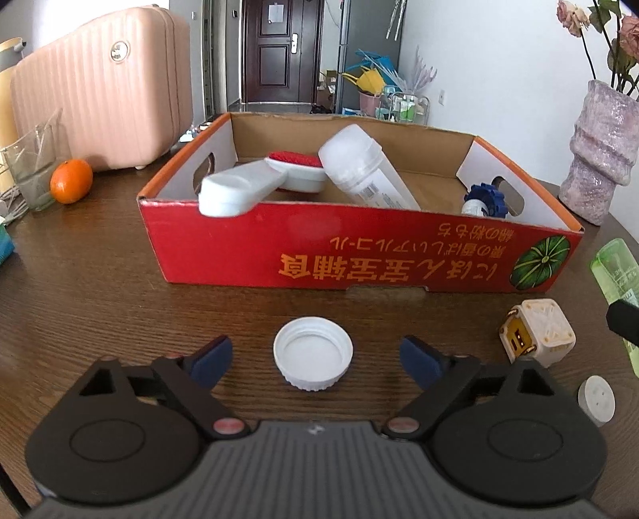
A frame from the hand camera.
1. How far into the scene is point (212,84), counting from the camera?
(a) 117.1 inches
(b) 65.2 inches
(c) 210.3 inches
a
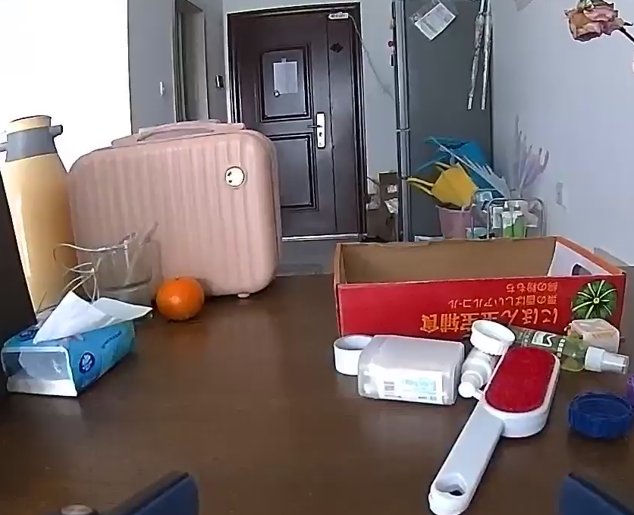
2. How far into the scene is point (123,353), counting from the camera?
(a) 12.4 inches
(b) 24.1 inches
b
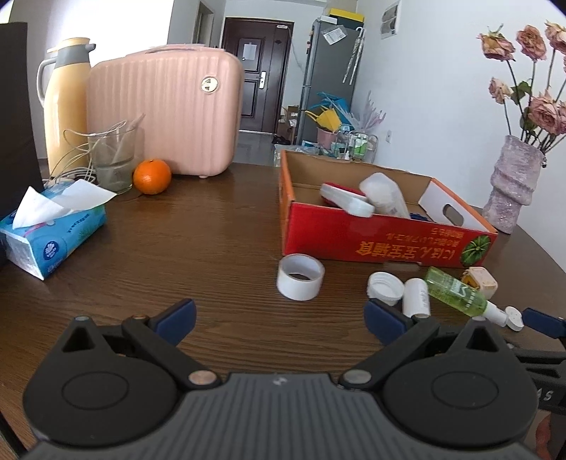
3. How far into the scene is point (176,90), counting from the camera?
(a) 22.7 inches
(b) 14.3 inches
b
